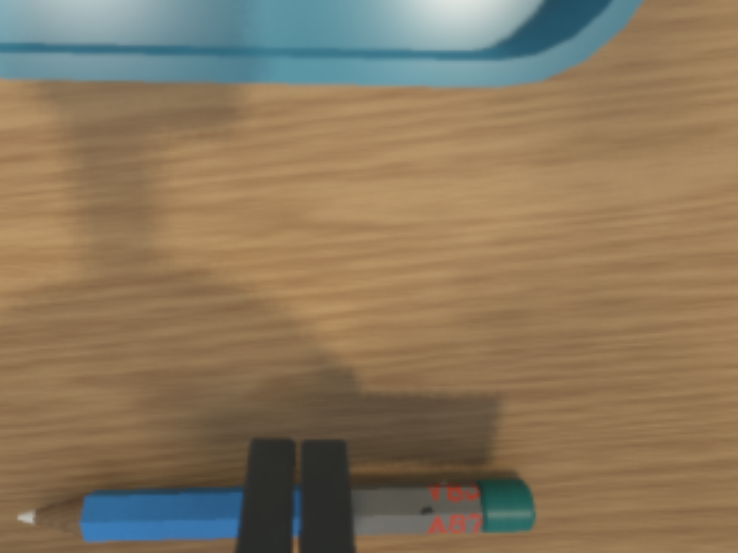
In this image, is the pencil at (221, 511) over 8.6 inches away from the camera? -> No
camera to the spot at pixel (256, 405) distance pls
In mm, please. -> ~130 millimeters
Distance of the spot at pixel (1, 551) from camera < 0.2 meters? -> Yes
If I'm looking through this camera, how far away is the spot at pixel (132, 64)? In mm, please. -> ~80 millimeters
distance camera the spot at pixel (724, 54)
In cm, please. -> ~10.7 centimeters
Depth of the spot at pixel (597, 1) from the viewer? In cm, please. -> ~8.6 centimeters
